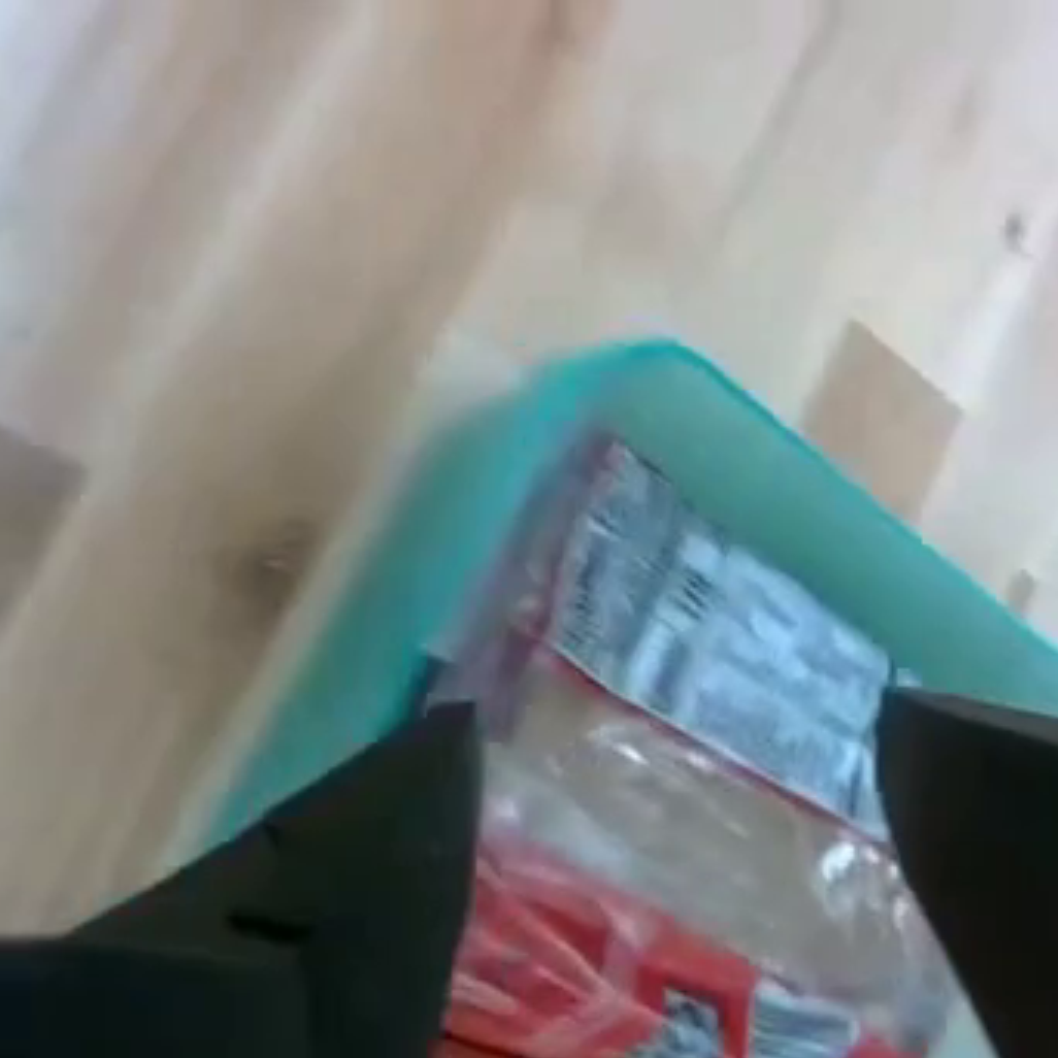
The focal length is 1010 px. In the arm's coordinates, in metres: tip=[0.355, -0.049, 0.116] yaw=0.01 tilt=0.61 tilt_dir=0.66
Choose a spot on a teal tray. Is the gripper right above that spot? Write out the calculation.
Teal tray: at (360, 700)
Going straight down, the gripper lands at: (374, 663)
Error right in the image ≈ -0.003 m
Error up in the image ≈ -0.008 m
Image right, in the arm's axes = (cos(yaw), sin(yaw)) = (cos(0.01), sin(0.01)) = (1.000, 0.010)
Image up, in the arm's axes = (-sin(yaw), cos(yaw)) = (-0.010, 1.000)
Move = error right * image right + error up * image up = -0.003 * (1.000, 0.010) + (-0.008) * (-0.010, 1.000) = (-0.003, -0.008) m
New position = tip + move = (0.355, -0.049) + (-0.003, -0.008) = (0.352, -0.057) m
Distance to move = sqrt((-0.003)^2 + (-0.008)^2) = 0.009 m
Lined up (within 0.02 m)? 0.009 < 0.02, so yes
